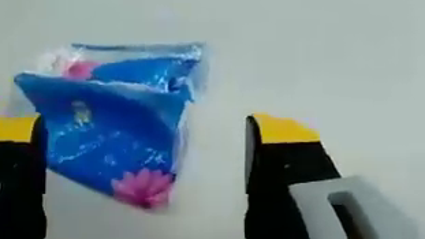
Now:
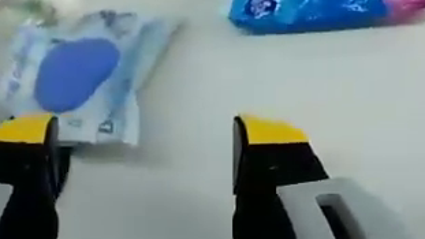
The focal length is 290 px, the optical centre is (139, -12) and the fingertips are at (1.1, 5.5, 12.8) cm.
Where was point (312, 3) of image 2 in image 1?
[74, 161]
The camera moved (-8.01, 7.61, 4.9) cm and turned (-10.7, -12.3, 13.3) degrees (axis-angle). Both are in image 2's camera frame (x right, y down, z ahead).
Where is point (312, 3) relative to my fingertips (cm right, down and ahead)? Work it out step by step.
In image 1: (74, 161)
Lens distortion: too large to triangulate
Depth by eye ≈ 13.8 cm
Right of the camera ≈ 9.4 cm
Down from the camera ≈ 0.8 cm
From the fingertips = (right, down, depth) - fingertips = (9.4, 0.8, 13.8) - (1.1, 5.5, 12.8) = (8.3, -4.7, 1.0) cm
Between the fingers? no
